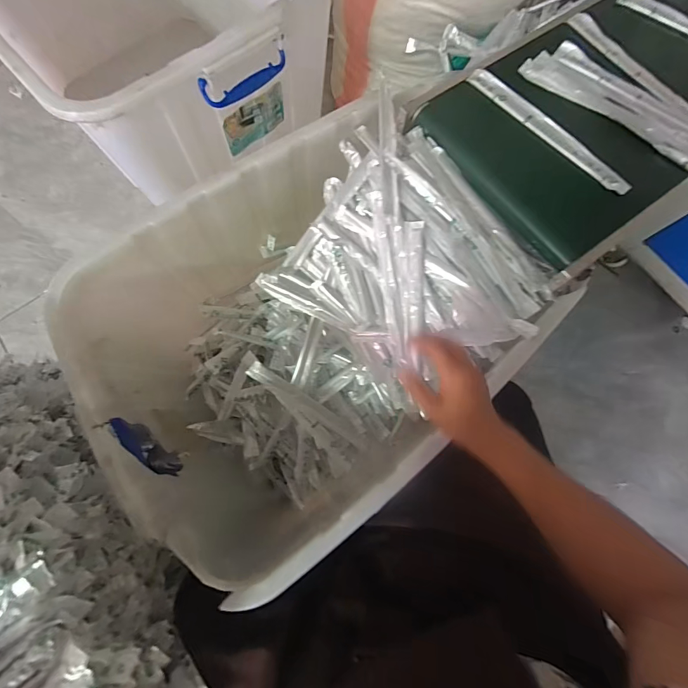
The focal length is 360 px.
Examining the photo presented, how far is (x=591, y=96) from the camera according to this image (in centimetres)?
53.0

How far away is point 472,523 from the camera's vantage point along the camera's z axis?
0.46 metres

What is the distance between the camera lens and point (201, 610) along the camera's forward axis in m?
0.43

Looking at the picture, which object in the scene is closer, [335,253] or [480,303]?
[480,303]

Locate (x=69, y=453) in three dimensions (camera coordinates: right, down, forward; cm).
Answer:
(-42.4, 16.6, 55.3)

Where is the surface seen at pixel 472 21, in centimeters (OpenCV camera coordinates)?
(27.2, -68.9, 74.5)

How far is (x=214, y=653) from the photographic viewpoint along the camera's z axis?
16.59 inches

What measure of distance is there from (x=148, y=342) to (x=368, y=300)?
1.460 feet

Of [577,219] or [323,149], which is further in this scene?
[323,149]

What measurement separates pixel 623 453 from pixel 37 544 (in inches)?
44.06

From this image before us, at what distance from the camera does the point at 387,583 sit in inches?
18.29

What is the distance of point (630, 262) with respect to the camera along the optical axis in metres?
0.92

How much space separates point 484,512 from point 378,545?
0.467 feet

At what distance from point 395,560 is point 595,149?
63.2 centimetres

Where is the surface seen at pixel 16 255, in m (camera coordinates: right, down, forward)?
(-0.891, -0.244, 0.950)

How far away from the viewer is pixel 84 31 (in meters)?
0.95

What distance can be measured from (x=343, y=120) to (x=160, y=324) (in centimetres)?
50.9

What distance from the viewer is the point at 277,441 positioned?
2.346ft

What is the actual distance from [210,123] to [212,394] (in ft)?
1.71

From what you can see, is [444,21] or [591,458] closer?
[444,21]

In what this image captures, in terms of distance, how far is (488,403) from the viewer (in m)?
0.36

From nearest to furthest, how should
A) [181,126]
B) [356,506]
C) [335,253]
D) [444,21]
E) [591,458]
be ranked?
[356,506] < [335,253] < [181,126] < [444,21] < [591,458]

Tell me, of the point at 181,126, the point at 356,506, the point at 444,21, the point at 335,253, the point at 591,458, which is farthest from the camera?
the point at 591,458
